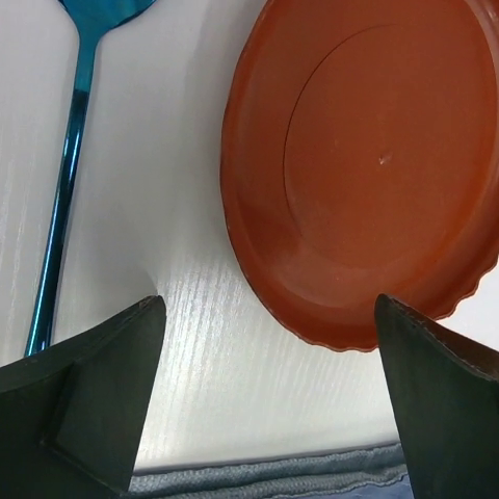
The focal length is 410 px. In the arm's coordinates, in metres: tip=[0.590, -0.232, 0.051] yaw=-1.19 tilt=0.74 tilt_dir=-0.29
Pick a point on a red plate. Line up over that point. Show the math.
Red plate: at (385, 166)
Where the gripper would land: (258, 295)
Gap right in the picture ~ 0.068 m
Gap up in the picture ~ 0.043 m
Picture right, in the arm's axes = (cos(yaw), sin(yaw)) = (cos(-1.19), sin(-1.19)) = (0.372, -0.928)
Picture up, in the arm's axes = (-sin(yaw), cos(yaw)) = (0.928, 0.372)
Move = gap right * picture right + gap up * picture up = 0.068 * (0.372, -0.928) + 0.043 * (0.928, 0.372) = (0.065, -0.047) m
Goal = tip + move = (0.590, -0.232) + (0.065, -0.047) = (0.655, -0.279) m
Distance to move = sqrt(0.065**2 + (-0.047)**2) = 0.080 m
Lined up to begin with (within 0.02 m)? 0.080 >= 0.02, so no
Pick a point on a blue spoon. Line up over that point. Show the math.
Blue spoon: at (68, 166)
Where the gripper would land: (258, 295)
Gap right in the picture ~ -0.059 m
Gap up in the picture ~ 0.051 m
Picture right, in the arm's axes = (cos(yaw), sin(yaw)) = (cos(-1.19), sin(-1.19)) = (0.372, -0.928)
Picture up, in the arm's axes = (-sin(yaw), cos(yaw)) = (0.928, 0.372)
Move = gap right * picture right + gap up * picture up = -0.059 * (0.372, -0.928) + 0.051 * (0.928, 0.372) = (0.025, 0.074) m
Goal = tip + move = (0.590, -0.232) + (0.025, 0.074) = (0.615, -0.158) m
Distance to move = sqrt(0.025**2 + 0.074**2) = 0.078 m
Lined up to begin with (within 0.02 m)? 0.078 >= 0.02, so no
